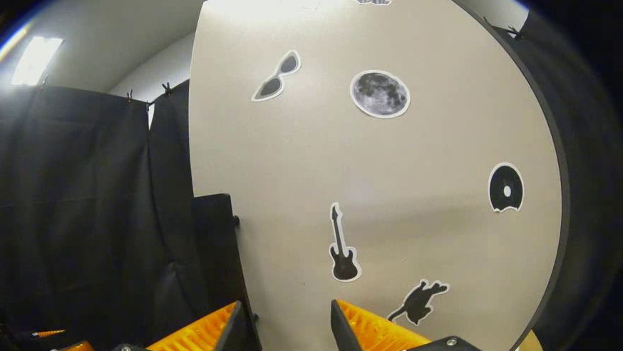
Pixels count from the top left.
Measured in 3D, the distance from the spot at (183, 346) to the spot at (370, 325) is 102 mm.
The spot at (445, 264) is at a depth of 144 mm.
The straight-line distance between the spot at (445, 264) and the spot at (394, 292) is 48 mm.
Seen from the camera, of the spot at (183, 346) and the spot at (394, 292) the further one is the spot at (394, 292).
Between the spot at (282, 304) and the spot at (122, 72), the one closer to the camera is the spot at (282, 304).
